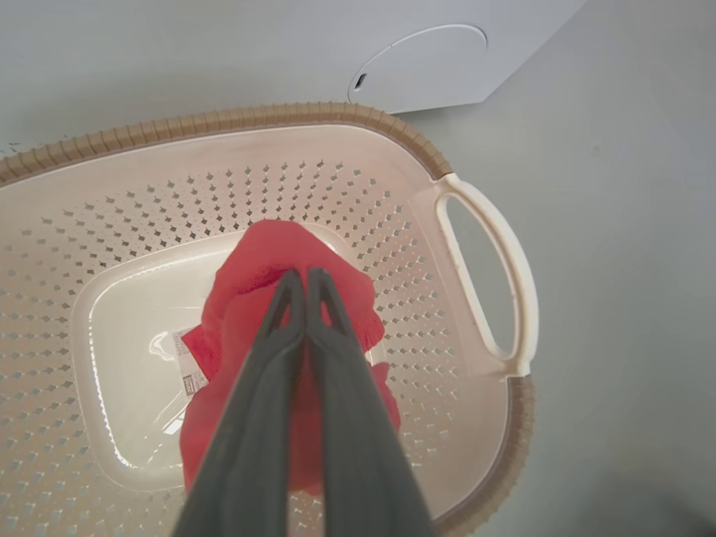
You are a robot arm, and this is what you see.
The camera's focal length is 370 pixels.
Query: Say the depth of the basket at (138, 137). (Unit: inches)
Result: 7.4 in
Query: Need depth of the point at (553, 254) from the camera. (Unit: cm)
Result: 42.6 cm
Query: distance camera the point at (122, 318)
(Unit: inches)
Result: 11.7 in
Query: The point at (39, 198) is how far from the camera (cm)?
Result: 18.7 cm
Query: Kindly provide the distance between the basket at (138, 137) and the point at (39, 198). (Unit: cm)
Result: 6.9 cm
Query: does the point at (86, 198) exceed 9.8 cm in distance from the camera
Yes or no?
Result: yes
